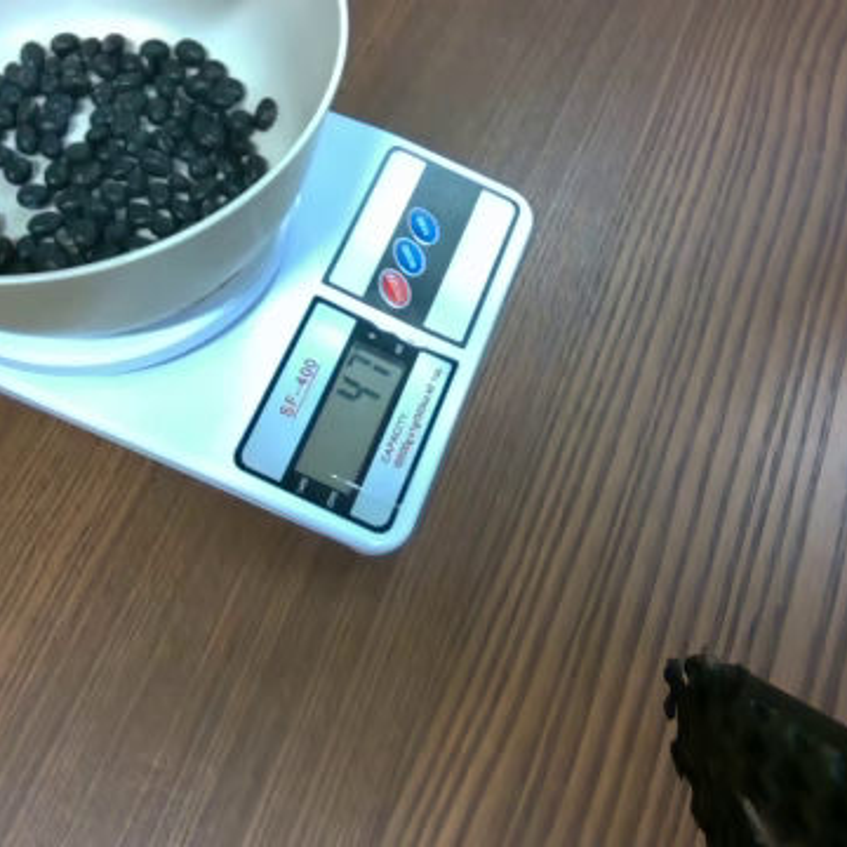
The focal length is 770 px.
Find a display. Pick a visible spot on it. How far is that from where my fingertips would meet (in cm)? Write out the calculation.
Where the fingertips would meet: at (331, 697), depth ≈ 9.5 cm
Display: at (354, 410), depth ≈ 25.8 cm
Ahead = object depth − fingertip depth = 25.8 − 9.5 = 16.3 cm
Right of the fingertips ≈ 0.6 cm
Down from the fingertips ≈ -3.9 cm
Distance = √(ahead² + right² + down²) = √(16.3² + 0.6² + (-3.9)²) = 16.8 cm
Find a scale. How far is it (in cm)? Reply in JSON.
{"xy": [292, 389], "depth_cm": 25.7}
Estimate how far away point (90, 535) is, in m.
0.259
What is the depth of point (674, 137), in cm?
32.8
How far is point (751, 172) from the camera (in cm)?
32.4
